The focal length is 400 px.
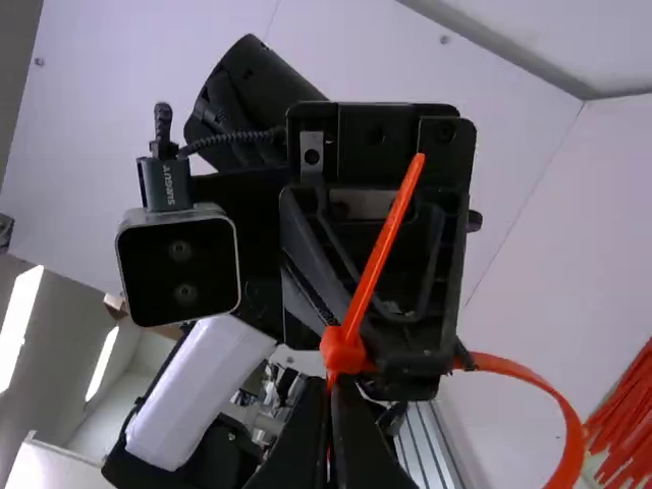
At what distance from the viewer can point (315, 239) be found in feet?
0.394

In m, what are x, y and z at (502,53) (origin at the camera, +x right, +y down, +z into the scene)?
(0.331, -0.370, 0.748)

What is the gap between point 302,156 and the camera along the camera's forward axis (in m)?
0.149

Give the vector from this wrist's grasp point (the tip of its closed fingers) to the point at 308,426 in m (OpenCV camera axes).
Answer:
(-0.004, -0.005, -0.027)

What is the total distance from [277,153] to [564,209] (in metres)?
0.663

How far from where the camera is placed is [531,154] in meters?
0.794

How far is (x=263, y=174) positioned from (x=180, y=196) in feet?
0.111

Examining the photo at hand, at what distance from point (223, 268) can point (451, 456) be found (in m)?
0.676

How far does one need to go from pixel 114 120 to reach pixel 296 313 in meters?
0.783

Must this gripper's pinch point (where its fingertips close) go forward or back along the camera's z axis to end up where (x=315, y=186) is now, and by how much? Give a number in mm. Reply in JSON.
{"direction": "forward", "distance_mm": 42}

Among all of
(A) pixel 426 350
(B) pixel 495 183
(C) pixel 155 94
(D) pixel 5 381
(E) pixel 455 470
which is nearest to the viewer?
(A) pixel 426 350

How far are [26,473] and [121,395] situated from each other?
1.239m

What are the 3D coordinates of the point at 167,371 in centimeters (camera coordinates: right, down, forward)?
(-12.3, 9.4, 30.6)

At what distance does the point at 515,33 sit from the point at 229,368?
29.00 inches

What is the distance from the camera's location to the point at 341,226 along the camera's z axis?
0.428 ft

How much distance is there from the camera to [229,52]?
0.662 feet

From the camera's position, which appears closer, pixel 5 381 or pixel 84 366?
pixel 5 381

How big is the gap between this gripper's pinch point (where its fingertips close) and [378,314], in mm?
23

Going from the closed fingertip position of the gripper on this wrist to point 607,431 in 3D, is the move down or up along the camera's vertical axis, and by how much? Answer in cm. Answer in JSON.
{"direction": "down", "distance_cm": 17.6}

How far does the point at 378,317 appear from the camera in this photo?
0.325 ft

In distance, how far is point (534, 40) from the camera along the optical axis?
686 millimetres

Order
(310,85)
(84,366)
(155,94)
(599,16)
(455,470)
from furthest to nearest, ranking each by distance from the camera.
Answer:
(84,366)
(155,94)
(455,470)
(599,16)
(310,85)

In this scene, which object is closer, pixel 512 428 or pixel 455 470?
pixel 512 428

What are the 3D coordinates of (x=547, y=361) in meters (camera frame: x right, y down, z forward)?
(0.327, 0.166, 0.589)

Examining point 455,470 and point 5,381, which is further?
point 5,381

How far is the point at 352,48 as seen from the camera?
0.740 m

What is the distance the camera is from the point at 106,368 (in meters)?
4.290
